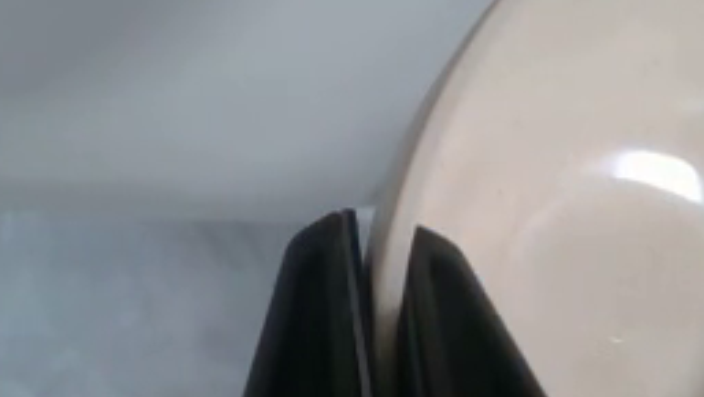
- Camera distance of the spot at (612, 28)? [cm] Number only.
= 15.6
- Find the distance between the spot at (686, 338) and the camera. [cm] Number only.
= 17.6
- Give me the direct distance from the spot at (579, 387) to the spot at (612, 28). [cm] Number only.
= 6.6
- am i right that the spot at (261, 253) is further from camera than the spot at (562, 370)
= Yes
